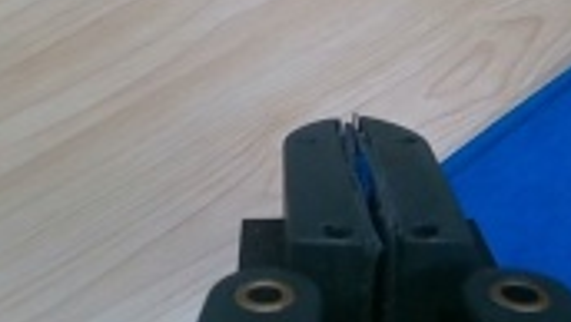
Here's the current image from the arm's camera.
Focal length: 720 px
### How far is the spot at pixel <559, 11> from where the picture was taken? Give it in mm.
Approx. 276 millimetres

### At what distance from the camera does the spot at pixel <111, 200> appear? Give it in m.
Approx. 0.221 metres

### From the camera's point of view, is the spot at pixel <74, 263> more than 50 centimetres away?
No

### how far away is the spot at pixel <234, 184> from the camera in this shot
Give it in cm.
Approx. 22.8 centimetres

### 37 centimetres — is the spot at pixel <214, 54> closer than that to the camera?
Yes

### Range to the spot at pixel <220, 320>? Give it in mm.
Approx. 69 millimetres

